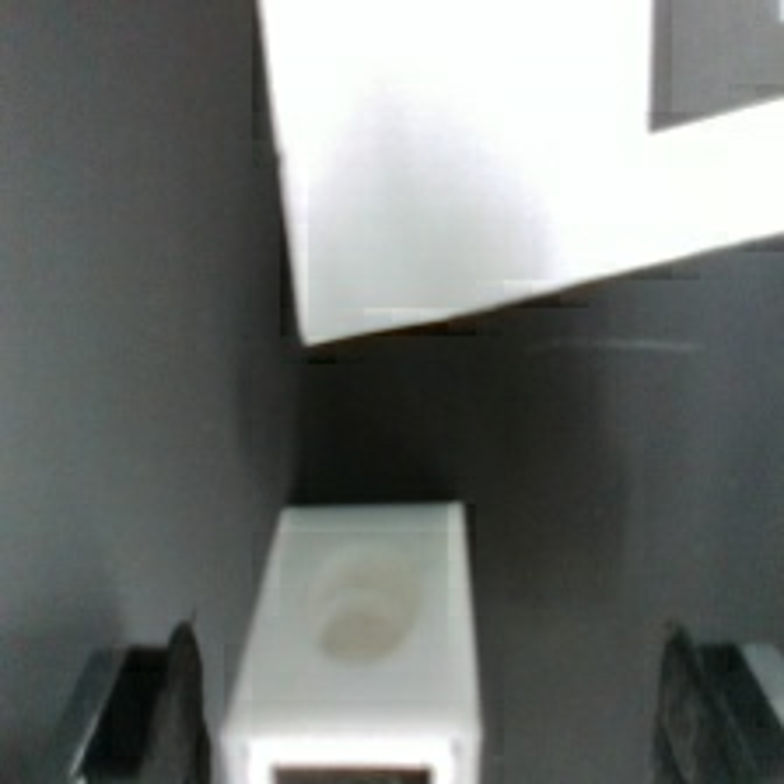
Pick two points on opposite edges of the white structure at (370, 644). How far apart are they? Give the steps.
True size: about 3.2 cm
Edges: (246, 644), (474, 644)
Size in pixels = 474 - 246 = 228 px
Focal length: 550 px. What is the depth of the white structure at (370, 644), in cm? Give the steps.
Distance from the camera = focal length * true size / size in pixels = 550 * 3.2 / 228 = 7.7 cm
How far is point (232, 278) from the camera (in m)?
0.087
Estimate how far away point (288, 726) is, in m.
0.069
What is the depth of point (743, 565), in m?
0.095
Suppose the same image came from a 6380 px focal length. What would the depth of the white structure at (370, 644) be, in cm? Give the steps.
Distance from the camera = focal length * true size / size in pixels = 6380 * 3.2 / 228 = 89.5 cm
